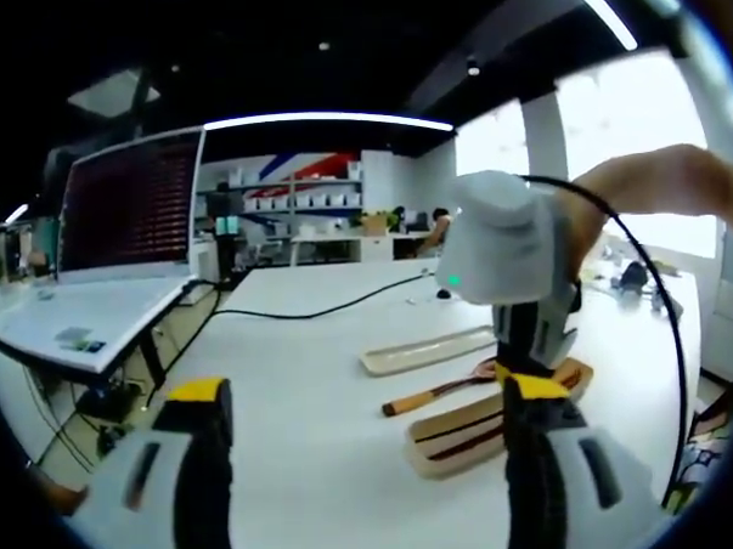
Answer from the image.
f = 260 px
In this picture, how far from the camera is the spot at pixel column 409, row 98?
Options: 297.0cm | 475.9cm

297.0cm

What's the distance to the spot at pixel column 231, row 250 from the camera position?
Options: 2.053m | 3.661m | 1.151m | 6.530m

3.661m

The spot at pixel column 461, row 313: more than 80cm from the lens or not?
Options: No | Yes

No

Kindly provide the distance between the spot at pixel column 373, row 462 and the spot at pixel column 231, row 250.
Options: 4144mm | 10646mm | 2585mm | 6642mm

4144mm

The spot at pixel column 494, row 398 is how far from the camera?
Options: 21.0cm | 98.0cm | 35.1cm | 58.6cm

21.0cm

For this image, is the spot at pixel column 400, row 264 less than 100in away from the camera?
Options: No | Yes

Yes

